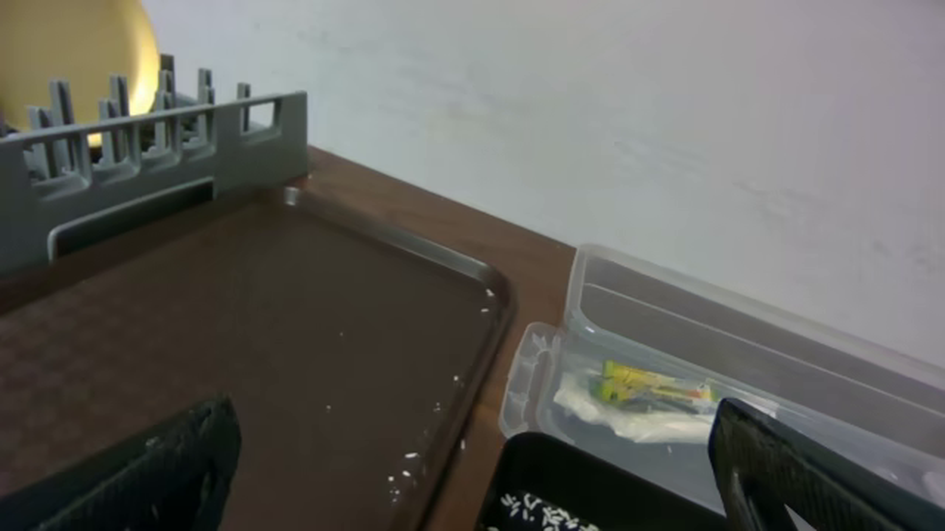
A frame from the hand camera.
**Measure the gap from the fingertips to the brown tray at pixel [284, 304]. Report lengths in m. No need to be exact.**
0.31 meters

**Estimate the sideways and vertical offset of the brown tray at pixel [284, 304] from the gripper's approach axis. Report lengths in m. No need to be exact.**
0.14 meters left / 0.11 meters down

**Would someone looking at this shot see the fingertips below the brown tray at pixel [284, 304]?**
yes

